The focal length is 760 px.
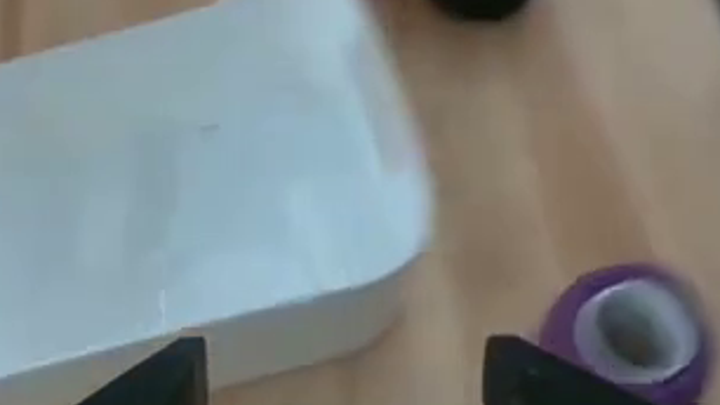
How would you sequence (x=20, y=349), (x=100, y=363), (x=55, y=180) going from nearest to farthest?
(x=100, y=363), (x=20, y=349), (x=55, y=180)

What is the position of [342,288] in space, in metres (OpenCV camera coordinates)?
(-0.005, 0.023, 0.207)

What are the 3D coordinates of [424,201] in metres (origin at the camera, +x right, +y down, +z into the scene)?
(0.017, 0.000, 0.217)

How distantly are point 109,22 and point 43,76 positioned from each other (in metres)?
0.084

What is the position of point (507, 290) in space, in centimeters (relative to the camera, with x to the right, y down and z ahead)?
(5.4, 3.3, 29.2)

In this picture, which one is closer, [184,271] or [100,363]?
[100,363]

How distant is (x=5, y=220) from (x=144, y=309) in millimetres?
78

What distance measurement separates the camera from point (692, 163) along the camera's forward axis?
314 millimetres

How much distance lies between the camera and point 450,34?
0.351 metres

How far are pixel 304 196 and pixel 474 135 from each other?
7.5 centimetres

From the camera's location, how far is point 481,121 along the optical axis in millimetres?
328

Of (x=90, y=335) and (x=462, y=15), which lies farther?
(x=462, y=15)

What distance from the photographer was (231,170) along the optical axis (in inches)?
12.55

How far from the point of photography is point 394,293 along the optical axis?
0.229m

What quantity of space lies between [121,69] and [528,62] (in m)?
0.173

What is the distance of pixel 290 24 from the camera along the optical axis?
30.1cm

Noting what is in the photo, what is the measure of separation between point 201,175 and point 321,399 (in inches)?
4.24

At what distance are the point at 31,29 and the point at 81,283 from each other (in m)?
0.146

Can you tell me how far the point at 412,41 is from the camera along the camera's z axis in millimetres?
350

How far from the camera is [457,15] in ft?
1.150

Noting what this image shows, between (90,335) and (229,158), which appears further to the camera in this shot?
(229,158)

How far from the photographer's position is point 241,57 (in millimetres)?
312

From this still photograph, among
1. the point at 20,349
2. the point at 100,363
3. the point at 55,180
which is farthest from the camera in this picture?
the point at 55,180
